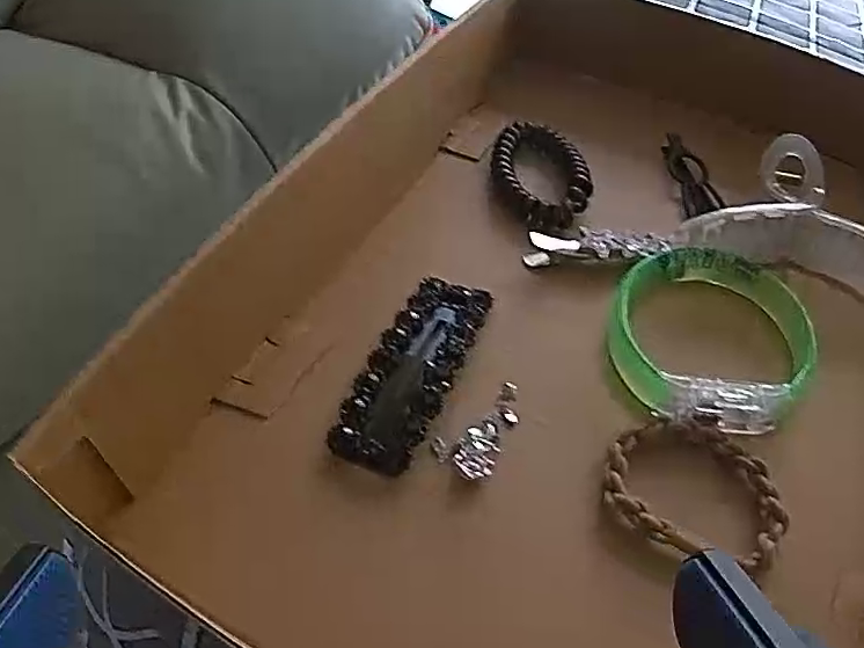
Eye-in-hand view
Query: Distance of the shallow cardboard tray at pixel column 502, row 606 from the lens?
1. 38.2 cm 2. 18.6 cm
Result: 2
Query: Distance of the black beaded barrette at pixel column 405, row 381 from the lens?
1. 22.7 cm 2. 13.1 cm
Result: 1
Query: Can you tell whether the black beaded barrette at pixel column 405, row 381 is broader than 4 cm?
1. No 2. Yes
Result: 1
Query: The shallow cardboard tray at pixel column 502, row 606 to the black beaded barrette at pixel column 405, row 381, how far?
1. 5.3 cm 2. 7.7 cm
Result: 2
